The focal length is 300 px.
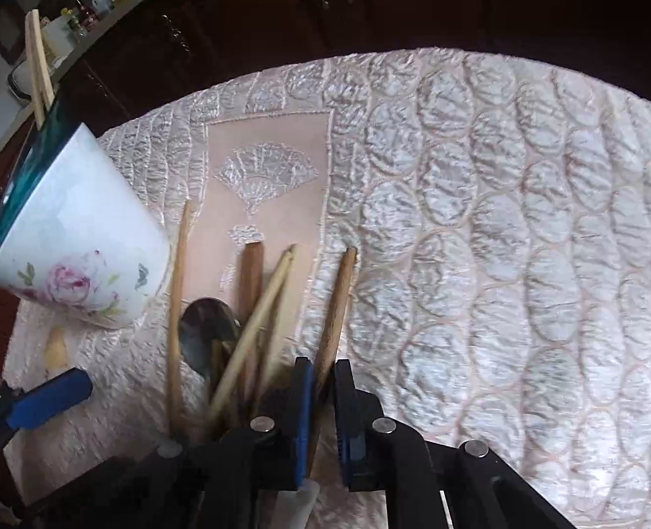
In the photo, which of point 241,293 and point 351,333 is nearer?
point 351,333

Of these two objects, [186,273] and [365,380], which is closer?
[365,380]

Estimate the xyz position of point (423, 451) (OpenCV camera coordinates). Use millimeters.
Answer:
(26, 48, 64)

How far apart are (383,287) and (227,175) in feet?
0.43

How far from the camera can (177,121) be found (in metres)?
0.21

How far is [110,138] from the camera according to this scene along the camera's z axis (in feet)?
0.85

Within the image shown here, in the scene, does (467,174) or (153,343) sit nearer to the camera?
(467,174)

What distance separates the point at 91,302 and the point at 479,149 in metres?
0.24

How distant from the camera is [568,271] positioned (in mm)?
109

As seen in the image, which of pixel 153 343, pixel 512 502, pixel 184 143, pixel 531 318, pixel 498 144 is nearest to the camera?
pixel 512 502

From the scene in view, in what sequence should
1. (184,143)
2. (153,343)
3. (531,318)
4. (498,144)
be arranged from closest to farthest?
1. (531,318)
2. (498,144)
3. (153,343)
4. (184,143)

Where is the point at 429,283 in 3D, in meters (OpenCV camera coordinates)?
(0.047, 0.008, 0.130)

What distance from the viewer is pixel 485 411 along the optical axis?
9.6 centimetres

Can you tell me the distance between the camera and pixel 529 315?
0.358 feet

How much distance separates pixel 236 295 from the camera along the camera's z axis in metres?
0.16

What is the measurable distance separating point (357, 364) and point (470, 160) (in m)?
0.12

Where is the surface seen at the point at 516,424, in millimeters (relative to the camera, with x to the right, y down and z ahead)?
(77, 61, 89)

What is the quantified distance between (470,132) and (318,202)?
0.09 m

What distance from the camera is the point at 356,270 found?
14.4 cm

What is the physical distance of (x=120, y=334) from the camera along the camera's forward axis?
0.570 feet

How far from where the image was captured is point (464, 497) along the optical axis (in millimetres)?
52

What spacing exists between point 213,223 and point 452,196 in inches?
5.72

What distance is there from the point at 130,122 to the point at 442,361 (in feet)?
1.15
